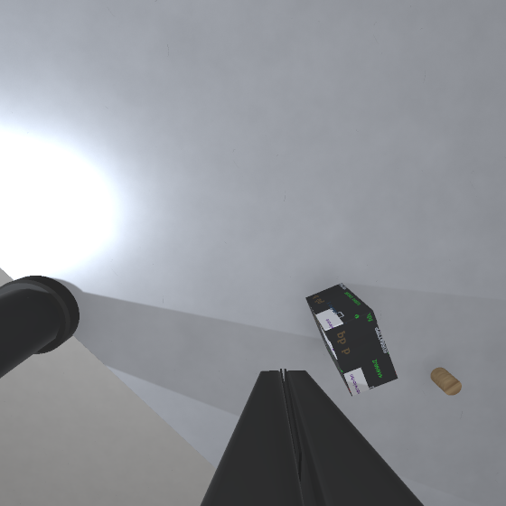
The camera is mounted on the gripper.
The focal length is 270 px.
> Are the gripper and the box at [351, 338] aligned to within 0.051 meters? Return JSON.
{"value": false}
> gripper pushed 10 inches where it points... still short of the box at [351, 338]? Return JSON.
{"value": false}
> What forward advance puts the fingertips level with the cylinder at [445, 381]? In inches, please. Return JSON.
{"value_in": 7.5}
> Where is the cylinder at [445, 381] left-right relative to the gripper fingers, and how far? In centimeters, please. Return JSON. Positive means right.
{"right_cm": 22.0}
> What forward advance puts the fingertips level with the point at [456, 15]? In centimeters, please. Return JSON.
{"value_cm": 23.4}
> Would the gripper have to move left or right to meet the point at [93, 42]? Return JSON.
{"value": "left"}
